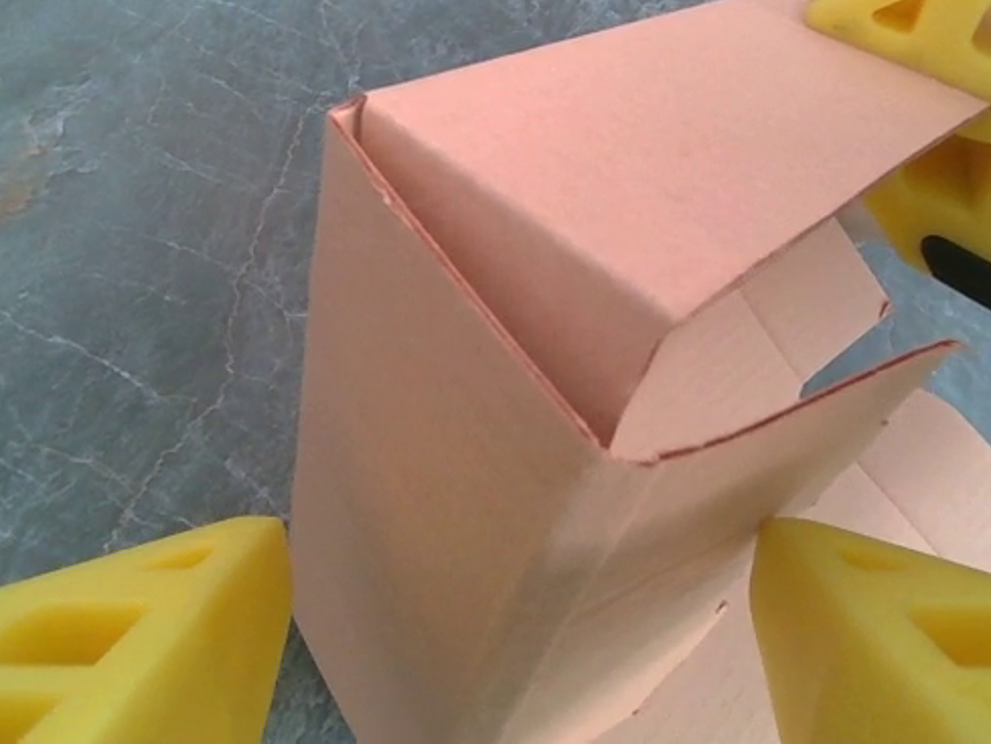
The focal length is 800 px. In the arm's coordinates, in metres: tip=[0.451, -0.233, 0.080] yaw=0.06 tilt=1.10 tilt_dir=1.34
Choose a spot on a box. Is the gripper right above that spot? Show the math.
Box: pixel (479, 440)
Going straight down, the gripper lands at: (519, 554)
Offset right in the picture ≈ -0.018 m
Offset up in the picture ≈ 0.002 m
Picture right, in the arm's axes = (cos(yaw), sin(yaw)) = (cos(0.06), sin(0.06)) = (0.998, 0.060)
Picture up, in the arm's axes = (-sin(yaw), cos(yaw)) = (-0.060, 0.998)
Move = offset right × picture right + offset up × picture up = -0.018 × (0.998, 0.060) + 0.002 × (-0.060, 0.998) = (-0.018, 0.001) m
Goal = tip + move = (0.451, -0.233) + (-0.018, 0.001) = (0.433, -0.232) m
Distance to move = √((-0.018)² + 0.001²) = 0.018 m
Lined up (within 0.02 m)? 0.018 < 0.02, so yes
